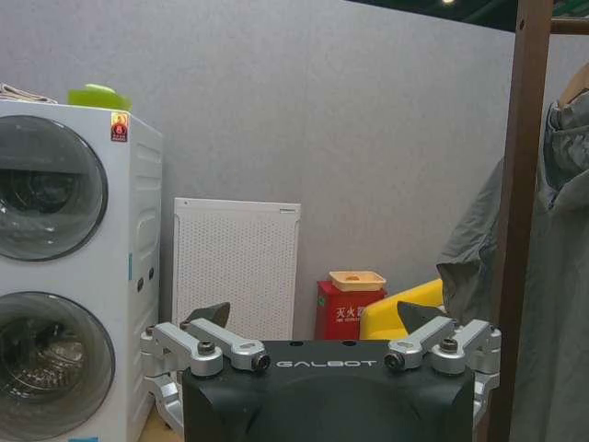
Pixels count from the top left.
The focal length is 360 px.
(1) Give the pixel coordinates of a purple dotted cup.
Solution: I can't tell, because I don't see any purple dotted cup.
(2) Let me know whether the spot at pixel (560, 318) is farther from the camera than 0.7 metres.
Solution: No
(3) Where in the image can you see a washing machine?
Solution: (64, 267)
